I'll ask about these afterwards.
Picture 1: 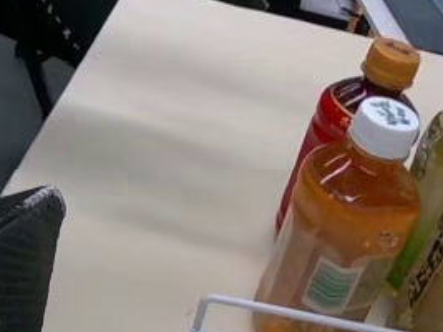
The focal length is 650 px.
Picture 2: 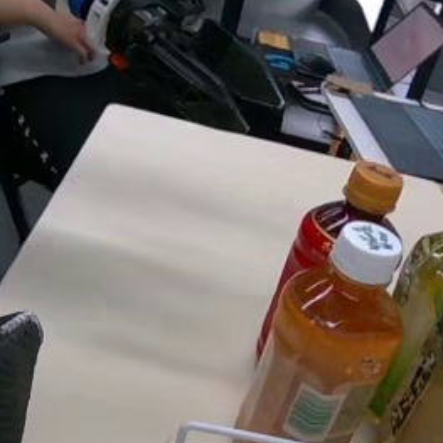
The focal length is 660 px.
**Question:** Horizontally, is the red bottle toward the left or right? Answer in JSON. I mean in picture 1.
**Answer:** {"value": "right"}

